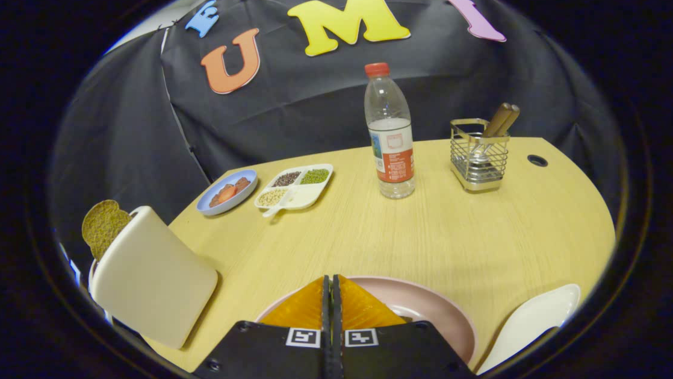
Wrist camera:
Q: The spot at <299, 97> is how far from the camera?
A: Roughly 60.7 centimeters from the viewpoint.
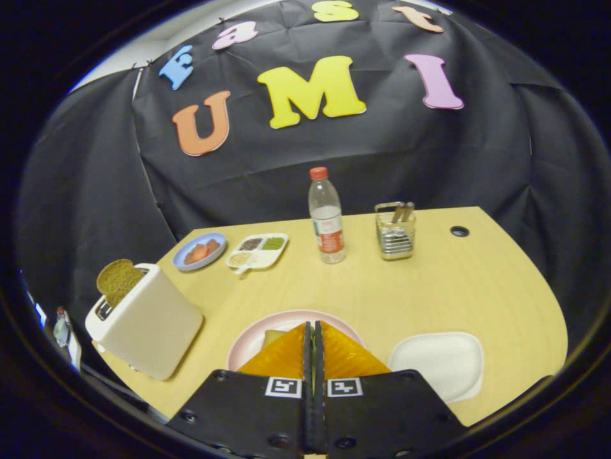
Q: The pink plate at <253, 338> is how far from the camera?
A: Roughly 28.8 centimeters from the viewpoint.
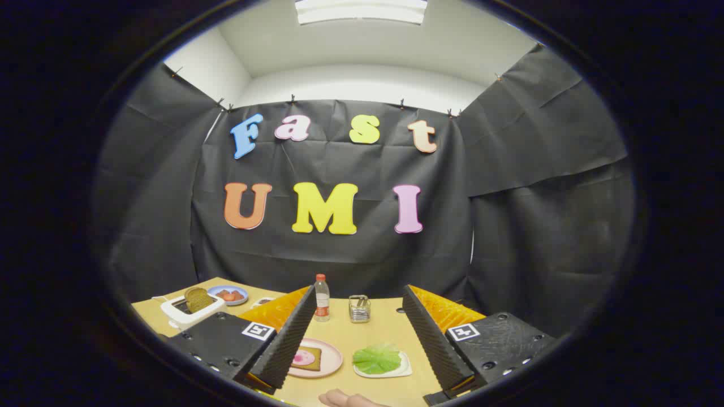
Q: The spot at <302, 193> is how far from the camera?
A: Roughly 98.5 centimeters from the viewpoint.
